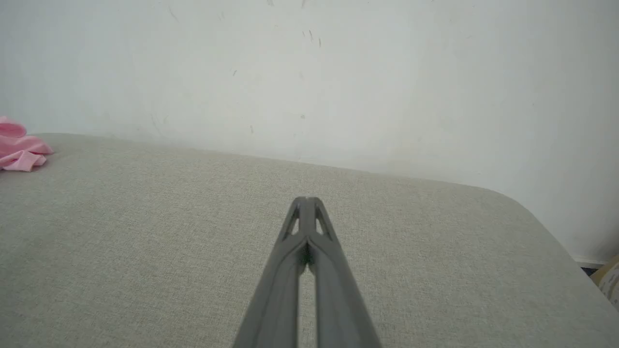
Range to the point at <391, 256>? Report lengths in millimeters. 272 mm
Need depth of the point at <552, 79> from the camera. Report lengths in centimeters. 41.2 cm
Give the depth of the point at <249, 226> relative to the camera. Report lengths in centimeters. 29.1 cm
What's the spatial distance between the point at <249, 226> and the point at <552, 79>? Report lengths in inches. 23.4 in
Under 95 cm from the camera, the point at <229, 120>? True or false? True
